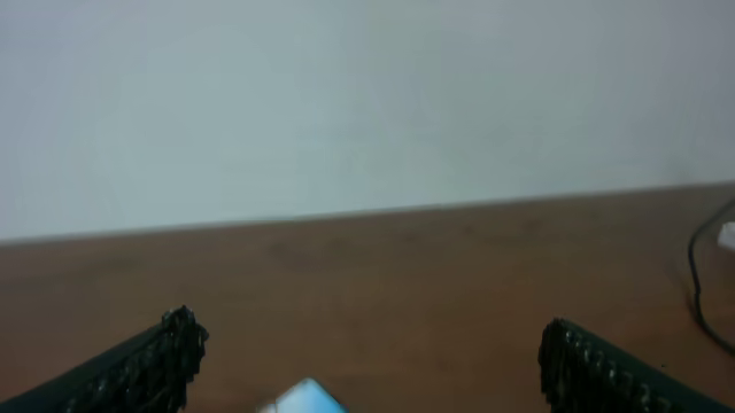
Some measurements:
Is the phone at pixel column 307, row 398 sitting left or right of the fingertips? Left.
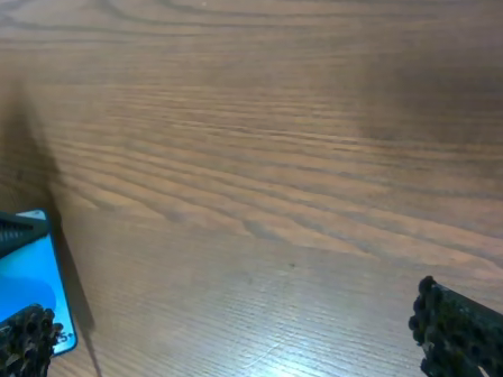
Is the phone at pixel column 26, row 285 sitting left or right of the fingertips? Left.
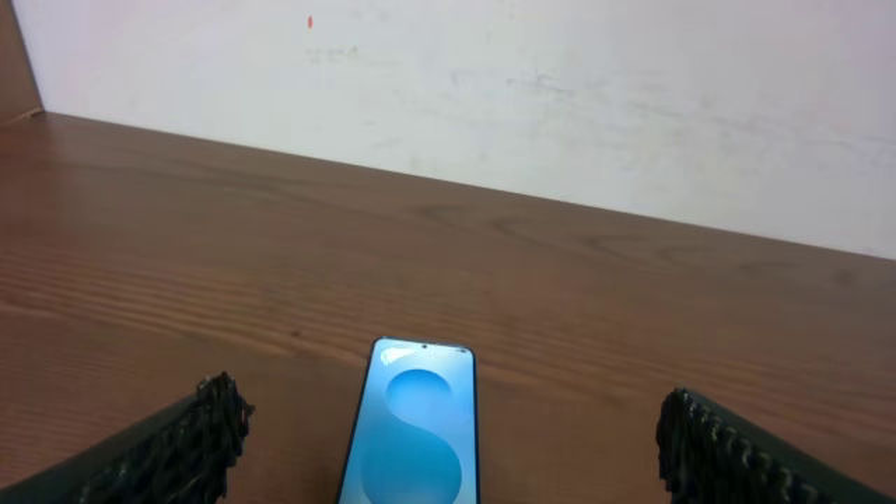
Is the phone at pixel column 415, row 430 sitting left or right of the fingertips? Left.
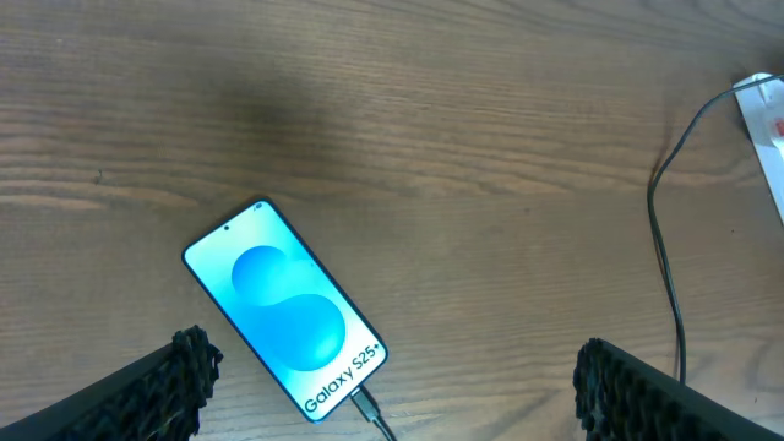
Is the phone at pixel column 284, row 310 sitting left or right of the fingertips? Left.
